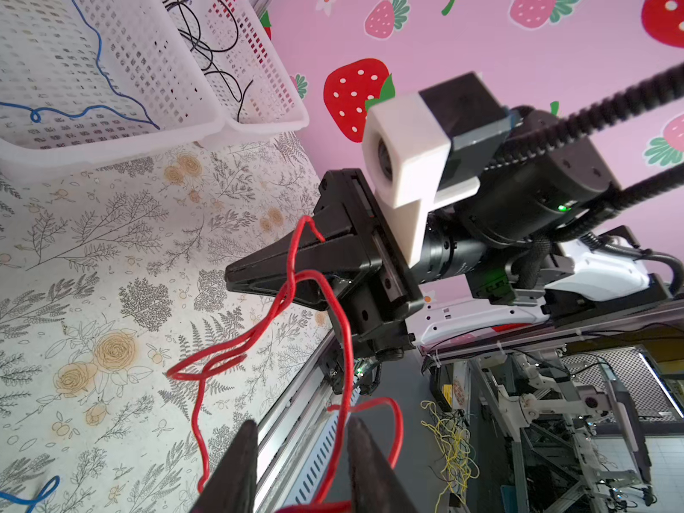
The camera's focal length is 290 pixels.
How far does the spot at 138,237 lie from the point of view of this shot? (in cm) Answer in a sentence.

The estimated depth of the spot at 138,237 from the camera is 33.5 centimeters.

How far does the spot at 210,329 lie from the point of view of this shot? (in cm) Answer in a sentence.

The estimated depth of the spot at 210,329 from the camera is 37.1 centimeters.

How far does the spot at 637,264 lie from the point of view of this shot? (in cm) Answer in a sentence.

The estimated depth of the spot at 637,264 from the camera is 37.3 centimeters.

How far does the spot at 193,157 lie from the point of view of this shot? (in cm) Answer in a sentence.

The estimated depth of the spot at 193,157 from the camera is 45.4 centimeters.

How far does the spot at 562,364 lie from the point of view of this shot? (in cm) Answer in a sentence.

The estimated depth of the spot at 562,364 from the camera is 75.5 centimeters.

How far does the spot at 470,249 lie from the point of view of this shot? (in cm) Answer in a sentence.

The estimated depth of the spot at 470,249 from the camera is 23.0 centimeters.

